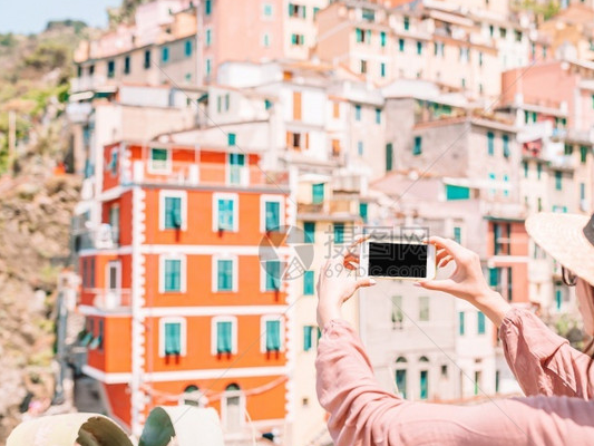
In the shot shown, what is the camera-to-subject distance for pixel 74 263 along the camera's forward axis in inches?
1076

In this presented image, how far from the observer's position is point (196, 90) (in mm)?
28739

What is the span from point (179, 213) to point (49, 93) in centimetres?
2242

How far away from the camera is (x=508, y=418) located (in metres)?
1.16

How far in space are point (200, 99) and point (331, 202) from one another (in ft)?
44.9

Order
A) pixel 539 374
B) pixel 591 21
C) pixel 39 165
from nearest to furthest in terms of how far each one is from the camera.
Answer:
pixel 539 374 → pixel 39 165 → pixel 591 21

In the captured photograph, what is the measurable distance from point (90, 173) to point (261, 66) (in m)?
7.92

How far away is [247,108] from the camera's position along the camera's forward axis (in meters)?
27.4

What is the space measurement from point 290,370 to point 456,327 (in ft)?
19.0

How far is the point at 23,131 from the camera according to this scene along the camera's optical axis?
35.8 meters

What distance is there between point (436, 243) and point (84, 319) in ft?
78.9

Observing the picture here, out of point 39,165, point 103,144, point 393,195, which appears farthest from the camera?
point 39,165

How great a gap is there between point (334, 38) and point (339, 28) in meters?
0.43

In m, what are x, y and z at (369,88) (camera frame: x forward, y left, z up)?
(31.11, -2.56, 4.72)

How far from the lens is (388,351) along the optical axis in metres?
6.75

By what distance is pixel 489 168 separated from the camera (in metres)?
27.2

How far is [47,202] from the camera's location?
28.4 metres

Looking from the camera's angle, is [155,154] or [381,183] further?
[381,183]

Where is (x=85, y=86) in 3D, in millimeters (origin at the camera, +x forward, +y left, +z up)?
(33960, 7976, 5143)

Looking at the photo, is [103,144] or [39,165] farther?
[39,165]

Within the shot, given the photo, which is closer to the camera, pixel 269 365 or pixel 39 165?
pixel 269 365

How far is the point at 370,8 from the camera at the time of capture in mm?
36123

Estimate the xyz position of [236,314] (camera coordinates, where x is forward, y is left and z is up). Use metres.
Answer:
(18.99, 1.29, -1.98)
